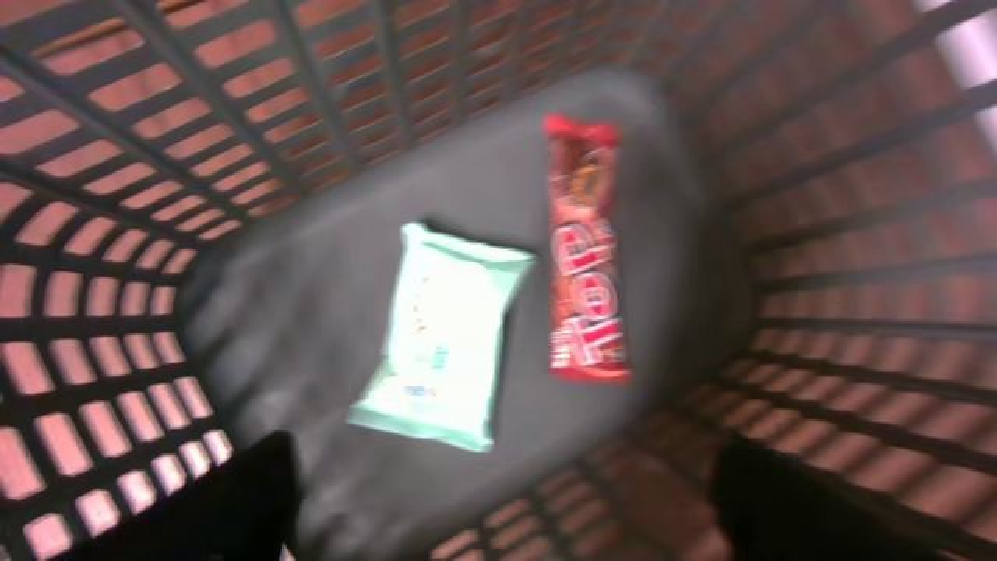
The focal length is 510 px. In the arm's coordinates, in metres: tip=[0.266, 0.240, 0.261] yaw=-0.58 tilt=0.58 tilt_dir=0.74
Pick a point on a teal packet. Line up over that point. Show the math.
Teal packet: at (427, 398)
Where the gripper would land: (441, 370)
Error right in the picture ≈ -0.008 m
Error up in the picture ≈ -0.019 m
Picture right, in the arm's axes = (cos(yaw), sin(yaw)) = (cos(-0.58), sin(-0.58)) = (0.836, -0.548)
Picture up, in the arm's axes = (-sin(yaw), cos(yaw)) = (0.548, 0.836)
Move = error right · picture right + error up · picture up = -0.008 · (0.836, -0.548) + (-0.019) · (0.548, 0.836) = (-0.017, -0.011) m
Target = tip + move = (0.266, 0.240) + (-0.017, -0.011) = (0.249, 0.229) m
Length of the move = √((-0.017)² + (-0.011)²) = 0.02025 m
Lined up already (within 0.02 m)? 0.02025 ≥ 0.02, so no
